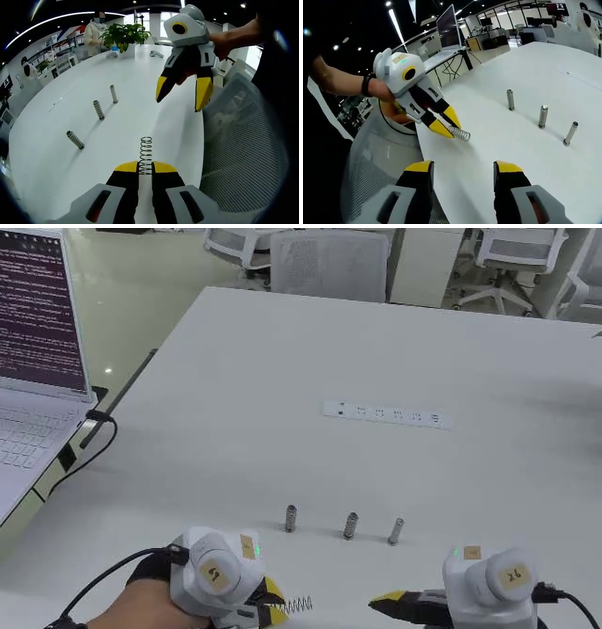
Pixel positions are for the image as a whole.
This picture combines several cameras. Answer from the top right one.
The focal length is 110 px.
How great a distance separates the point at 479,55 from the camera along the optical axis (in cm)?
370.0

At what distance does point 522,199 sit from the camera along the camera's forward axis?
4.0 cm

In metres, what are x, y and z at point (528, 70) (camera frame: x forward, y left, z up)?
(0.376, -0.319, 0.181)

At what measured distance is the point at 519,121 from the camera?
230 mm

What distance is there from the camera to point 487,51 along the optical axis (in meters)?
3.917

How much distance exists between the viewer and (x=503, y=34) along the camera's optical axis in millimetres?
3802

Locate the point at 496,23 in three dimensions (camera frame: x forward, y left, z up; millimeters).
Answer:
(3830, -1990, 4302)

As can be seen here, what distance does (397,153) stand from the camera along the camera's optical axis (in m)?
0.318

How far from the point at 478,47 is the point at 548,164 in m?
5.133

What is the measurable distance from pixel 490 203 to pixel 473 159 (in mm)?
100

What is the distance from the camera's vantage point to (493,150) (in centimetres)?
21.2

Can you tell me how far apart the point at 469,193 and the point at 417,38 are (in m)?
6.346

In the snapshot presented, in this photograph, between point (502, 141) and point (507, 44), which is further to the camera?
point (507, 44)

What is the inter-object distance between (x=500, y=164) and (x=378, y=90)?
27.3cm

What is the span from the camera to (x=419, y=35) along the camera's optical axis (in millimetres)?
4681
